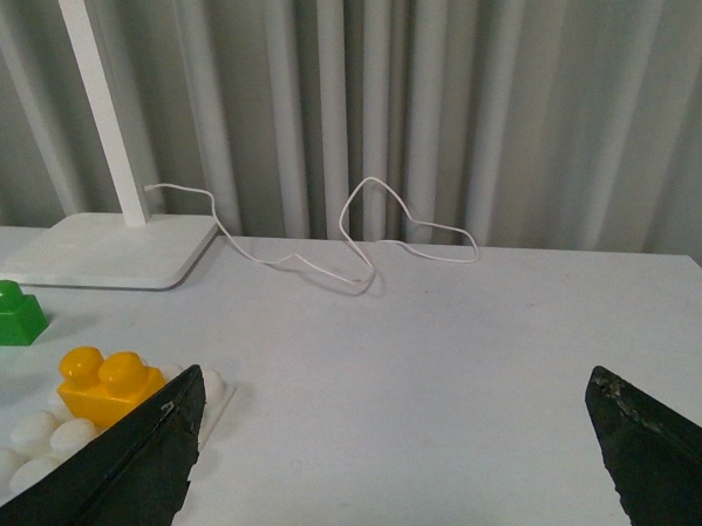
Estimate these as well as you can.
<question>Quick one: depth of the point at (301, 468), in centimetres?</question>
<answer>30.8 centimetres</answer>
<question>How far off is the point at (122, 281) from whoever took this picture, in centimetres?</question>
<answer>49.4 centimetres</answer>
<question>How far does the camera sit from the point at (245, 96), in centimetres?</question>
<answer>57.9 centimetres</answer>
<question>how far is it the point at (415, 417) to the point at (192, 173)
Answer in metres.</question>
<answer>0.457 metres</answer>
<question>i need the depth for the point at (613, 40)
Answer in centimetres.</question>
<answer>49.6 centimetres</answer>
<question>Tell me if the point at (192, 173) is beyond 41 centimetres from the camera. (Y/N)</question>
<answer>Y</answer>
